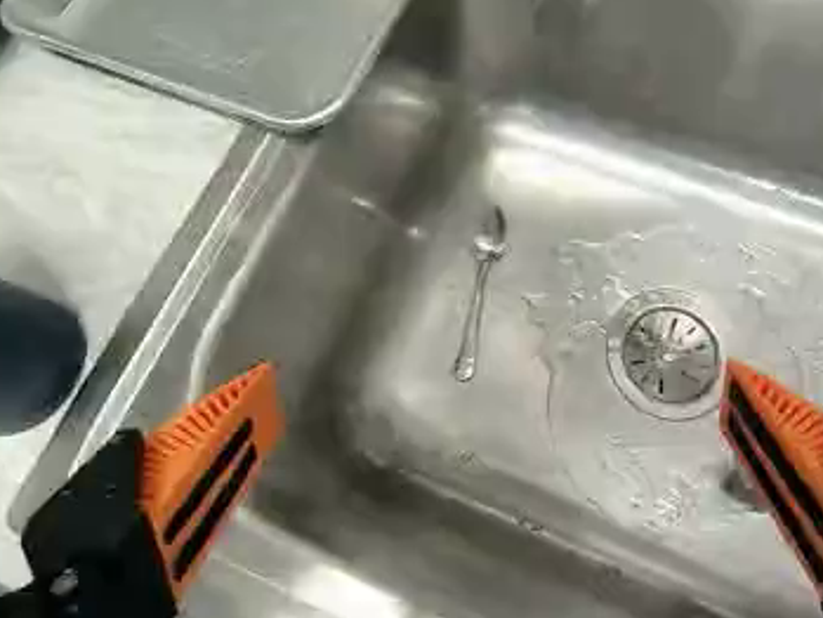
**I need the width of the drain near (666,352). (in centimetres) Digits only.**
9.8

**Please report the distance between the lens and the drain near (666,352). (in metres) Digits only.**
0.504

